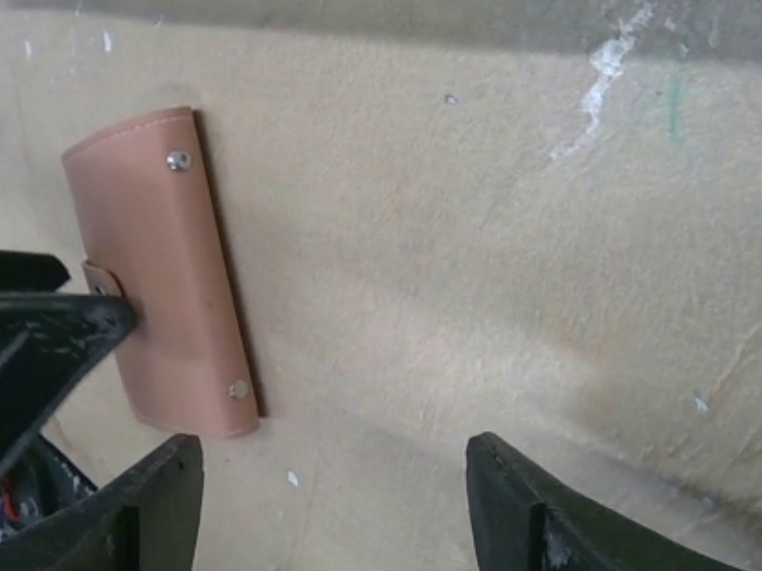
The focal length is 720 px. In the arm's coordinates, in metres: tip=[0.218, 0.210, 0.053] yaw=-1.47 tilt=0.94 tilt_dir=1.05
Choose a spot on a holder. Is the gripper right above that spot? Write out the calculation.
Holder: pixel (158, 268)
Where the gripper would land: (465, 388)
Gap right in the image ≈ -0.111 m
Gap up in the image ≈ 0.011 m
Image right, in the arm's axes = (cos(yaw), sin(yaw)) = (cos(-1.47), sin(-1.47)) = (0.101, -0.995)
Image up, in the arm's axes = (-sin(yaw), cos(yaw)) = (0.995, 0.101)
Move = gap right * image right + gap up * image up = -0.111 * (0.101, -0.995) + 0.011 * (0.995, 0.101) = (0.000, 0.112) m
New position = tip + move = (0.218, 0.210) + (0.000, 0.112) = (0.218, 0.322) m
Length of the move = sqrt(0.000^2 + 0.112^2) = 0.112 m
Lined up (within 0.02 m)? 0.112 >= 0.02, so no
